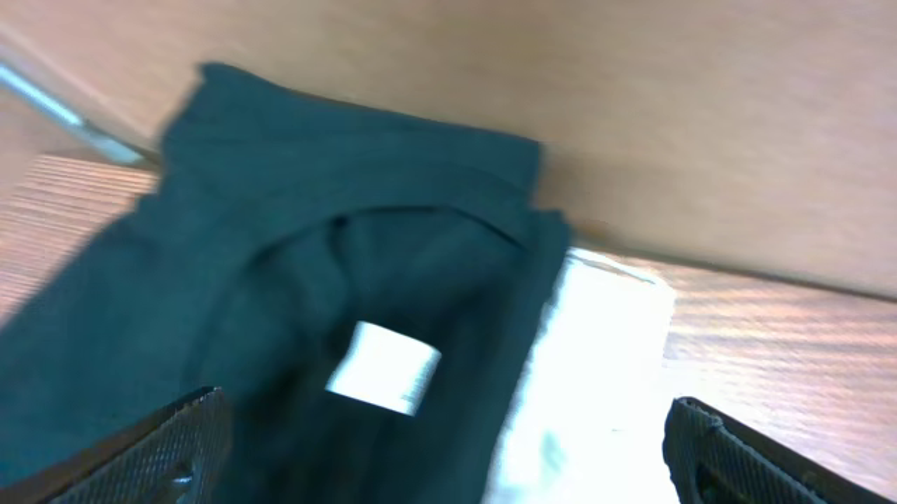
The lateral move that lines the hand up with the black garment located at (338,214) is 4.5cm to the left.
The black garment located at (338,214) is at a depth of 18.7cm.
